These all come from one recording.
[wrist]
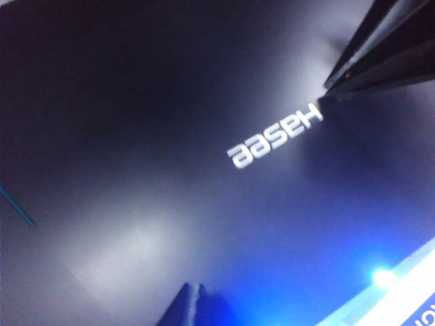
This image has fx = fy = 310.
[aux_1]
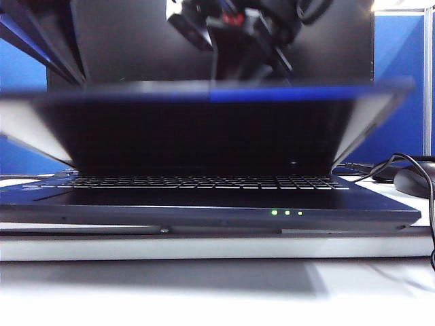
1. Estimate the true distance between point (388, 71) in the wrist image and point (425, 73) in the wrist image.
13 millimeters
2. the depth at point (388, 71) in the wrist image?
112 millimeters
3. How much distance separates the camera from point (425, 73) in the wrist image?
101 millimeters
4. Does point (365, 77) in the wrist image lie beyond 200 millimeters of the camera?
no
